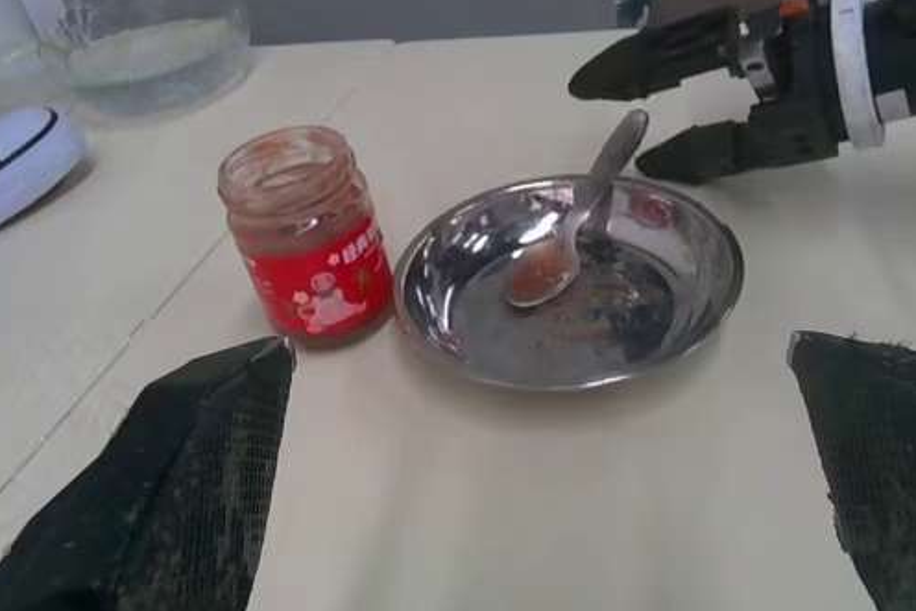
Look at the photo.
est. length of the jam jar: 9 centimetres
gripper opening for the jam jar: 5 centimetres
the round steel dish z-depth: 29 centimetres
farther one between the spoon and the jam jar: the spoon
the spoon ↔ the jam jar distance: 13 centimetres
